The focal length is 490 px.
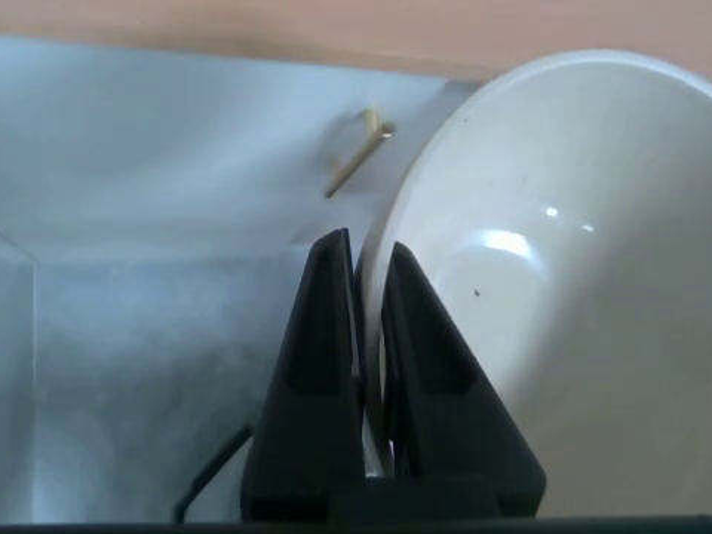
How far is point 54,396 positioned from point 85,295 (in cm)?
18.4

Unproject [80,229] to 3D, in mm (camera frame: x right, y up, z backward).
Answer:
(-365, 50, -613)

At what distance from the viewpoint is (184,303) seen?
2.971 feet

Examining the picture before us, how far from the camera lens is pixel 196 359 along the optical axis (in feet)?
2.965

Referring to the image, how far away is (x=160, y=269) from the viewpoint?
89.6 cm

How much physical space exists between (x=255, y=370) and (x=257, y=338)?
0.202ft

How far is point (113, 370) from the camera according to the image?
84.5 centimetres

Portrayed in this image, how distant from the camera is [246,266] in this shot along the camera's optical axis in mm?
962

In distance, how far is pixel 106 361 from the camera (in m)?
0.842

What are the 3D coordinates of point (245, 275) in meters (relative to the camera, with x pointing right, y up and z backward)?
(-0.224, -0.017, -0.958)

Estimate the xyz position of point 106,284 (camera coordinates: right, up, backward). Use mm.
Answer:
(-461, -32, -854)

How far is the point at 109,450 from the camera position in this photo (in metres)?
0.830

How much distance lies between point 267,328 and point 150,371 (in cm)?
23.6

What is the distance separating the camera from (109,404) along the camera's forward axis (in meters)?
0.838

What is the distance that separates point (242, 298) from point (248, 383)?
0.168 m

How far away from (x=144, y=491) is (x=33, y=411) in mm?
243

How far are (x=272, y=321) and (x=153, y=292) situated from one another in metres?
0.236

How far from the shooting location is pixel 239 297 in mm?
950
